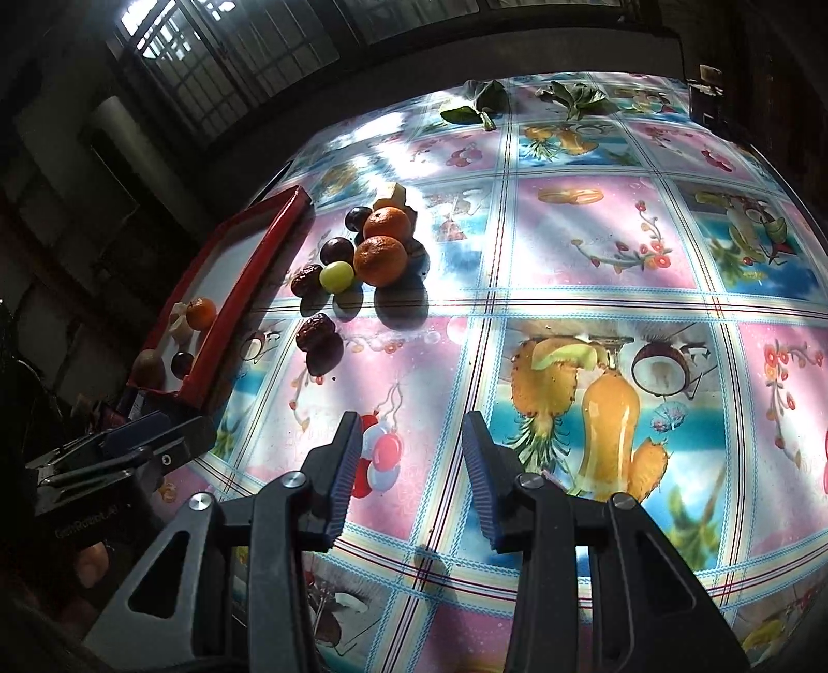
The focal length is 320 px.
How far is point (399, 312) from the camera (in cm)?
20.5
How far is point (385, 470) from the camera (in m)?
0.15
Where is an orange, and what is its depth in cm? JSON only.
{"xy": [389, 220], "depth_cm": 22.0}
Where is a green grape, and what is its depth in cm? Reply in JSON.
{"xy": [337, 276], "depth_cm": 22.7}
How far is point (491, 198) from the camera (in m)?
0.24
